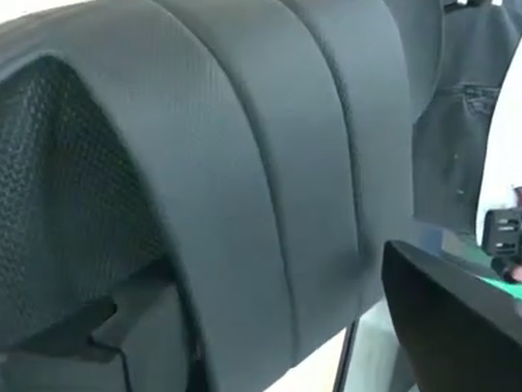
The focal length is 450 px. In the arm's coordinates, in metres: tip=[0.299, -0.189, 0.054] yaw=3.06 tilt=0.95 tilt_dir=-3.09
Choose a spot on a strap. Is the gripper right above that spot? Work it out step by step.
Strap: at (265, 133)
Where the gripper would land: (296, 257)
Offset right in the image ≈ -0.016 m
Offset up in the image ≈ 0.032 m
Image right, in the arm's axes = (cos(yaw), sin(yaw)) = (cos(3.06), sin(3.06)) = (-0.997, 0.082)
Image up, in the arm's axes = (-sin(yaw), cos(yaw)) = (-0.082, -0.997)
Move = offset right * image right + offset up * image up = -0.016 * (-0.997, 0.082) + 0.032 * (-0.082, -0.997) = (0.013, -0.033) m
New position = tip + move = (0.299, -0.189) + (0.013, -0.033) = (0.312, -0.222) m
Distance to move = sqrt(0.013^2 + (-0.033)^2) = 0.035 m
Lined up (within 0.02 m)? 0.035 >= 0.02, so no
